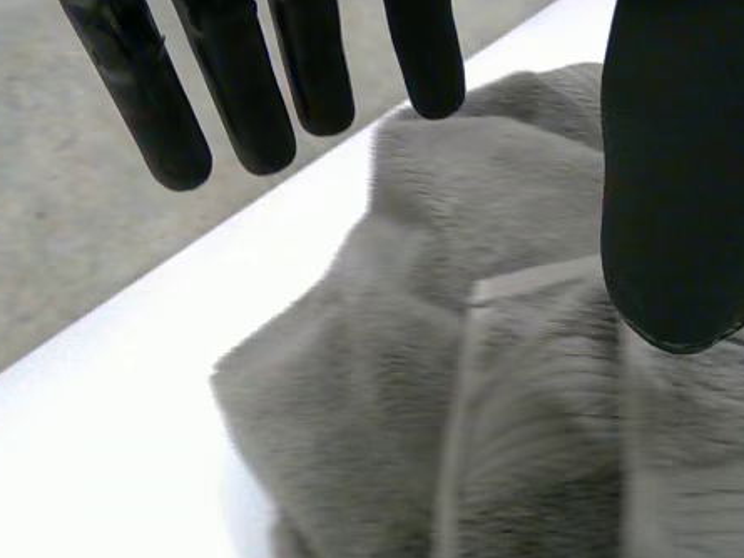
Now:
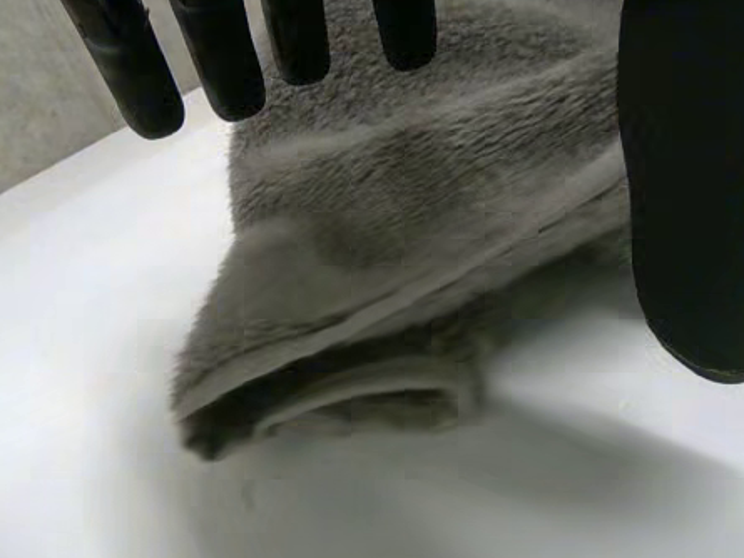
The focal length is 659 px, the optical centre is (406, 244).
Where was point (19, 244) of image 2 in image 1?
[217, 300]
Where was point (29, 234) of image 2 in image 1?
[223, 290]
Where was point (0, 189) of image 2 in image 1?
[185, 243]
